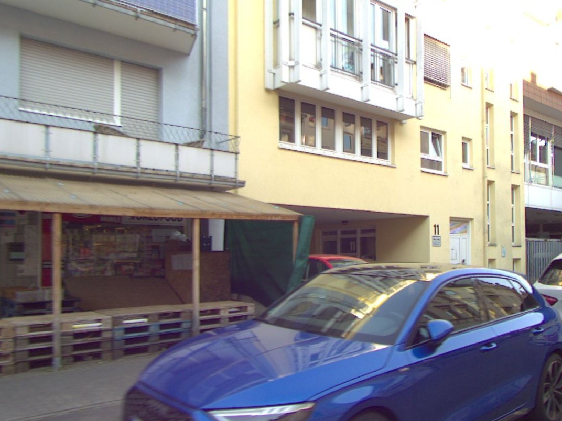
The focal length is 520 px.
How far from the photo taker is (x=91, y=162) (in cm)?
993

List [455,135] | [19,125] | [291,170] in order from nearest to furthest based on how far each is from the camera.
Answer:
[19,125]
[291,170]
[455,135]

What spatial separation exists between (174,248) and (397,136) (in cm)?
807

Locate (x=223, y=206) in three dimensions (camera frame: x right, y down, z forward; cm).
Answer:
(-93, -6, 860)

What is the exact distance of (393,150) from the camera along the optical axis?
1568cm

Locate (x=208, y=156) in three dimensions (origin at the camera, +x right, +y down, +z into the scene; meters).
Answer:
(-1.55, -1.12, 11.48)

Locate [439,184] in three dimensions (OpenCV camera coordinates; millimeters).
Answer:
(5194, -805, 16906)

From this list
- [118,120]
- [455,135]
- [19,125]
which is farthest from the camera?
[455,135]

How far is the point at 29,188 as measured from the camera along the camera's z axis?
301 inches

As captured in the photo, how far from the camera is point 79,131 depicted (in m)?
8.98

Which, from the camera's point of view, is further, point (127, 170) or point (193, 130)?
point (193, 130)

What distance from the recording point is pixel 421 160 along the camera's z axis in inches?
644

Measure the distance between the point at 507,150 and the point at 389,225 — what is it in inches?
233

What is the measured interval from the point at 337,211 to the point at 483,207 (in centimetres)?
628

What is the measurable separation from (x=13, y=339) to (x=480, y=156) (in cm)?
1639

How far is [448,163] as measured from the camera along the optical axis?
17.4m

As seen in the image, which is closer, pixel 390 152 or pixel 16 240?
pixel 16 240

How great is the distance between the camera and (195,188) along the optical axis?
11.4 metres

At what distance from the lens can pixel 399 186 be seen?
51.4 feet

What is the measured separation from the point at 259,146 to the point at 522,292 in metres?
8.63

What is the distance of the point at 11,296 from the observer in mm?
8837

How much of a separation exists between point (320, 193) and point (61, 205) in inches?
309

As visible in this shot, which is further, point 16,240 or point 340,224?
point 340,224
